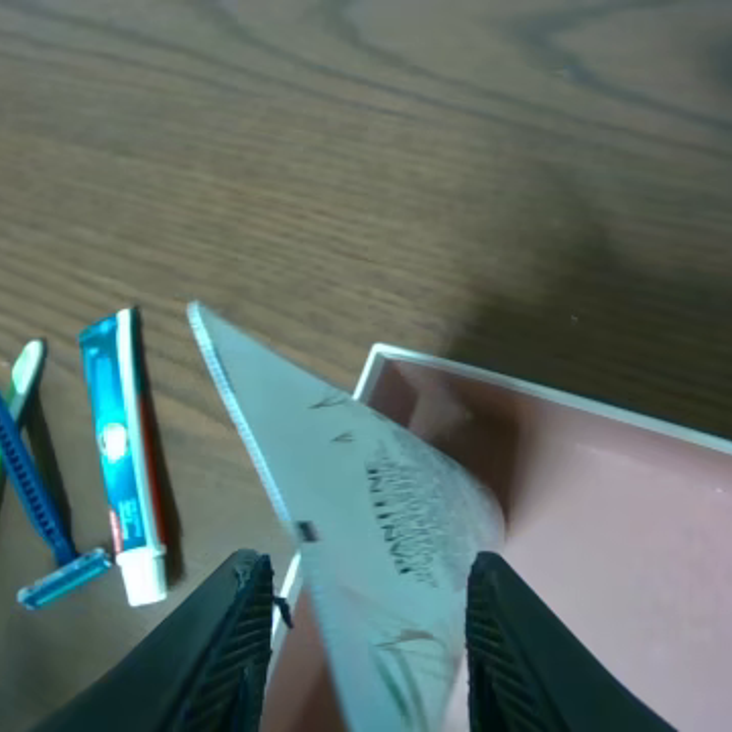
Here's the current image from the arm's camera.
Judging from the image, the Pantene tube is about 14 centimeters long.
